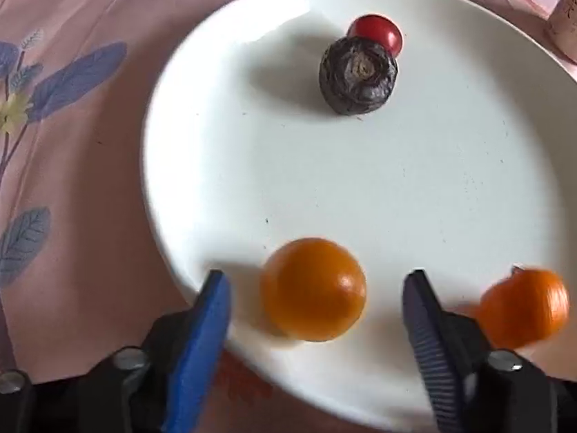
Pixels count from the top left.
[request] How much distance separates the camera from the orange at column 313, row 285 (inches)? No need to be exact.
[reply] 5
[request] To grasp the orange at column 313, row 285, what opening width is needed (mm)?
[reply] 35
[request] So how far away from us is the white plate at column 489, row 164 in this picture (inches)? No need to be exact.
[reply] 9
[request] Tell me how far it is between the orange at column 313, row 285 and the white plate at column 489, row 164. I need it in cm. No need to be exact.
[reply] 14
